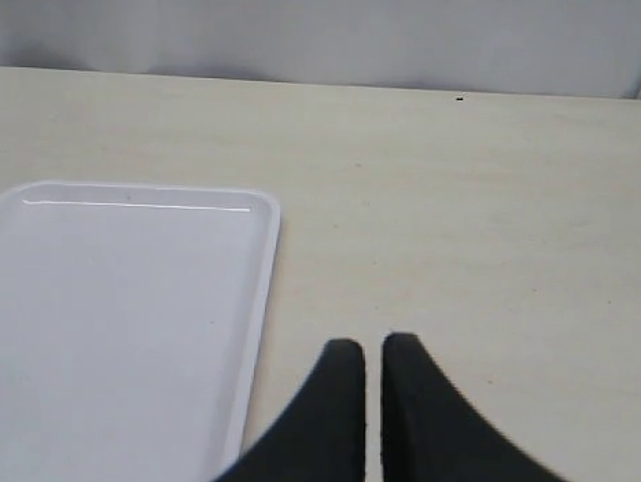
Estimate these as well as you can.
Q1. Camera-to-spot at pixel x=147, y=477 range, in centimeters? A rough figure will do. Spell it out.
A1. Thirty-two centimetres.

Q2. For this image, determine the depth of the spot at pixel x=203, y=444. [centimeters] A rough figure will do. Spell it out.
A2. Thirty-three centimetres.

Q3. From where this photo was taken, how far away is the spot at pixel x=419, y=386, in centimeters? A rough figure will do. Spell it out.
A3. Nine centimetres.

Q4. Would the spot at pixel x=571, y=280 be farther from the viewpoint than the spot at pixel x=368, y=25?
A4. Nope.

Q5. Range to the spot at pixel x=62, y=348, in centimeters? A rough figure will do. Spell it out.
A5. Thirty-eight centimetres.

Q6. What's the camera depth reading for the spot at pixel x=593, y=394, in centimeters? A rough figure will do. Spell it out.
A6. Thirty-five centimetres.

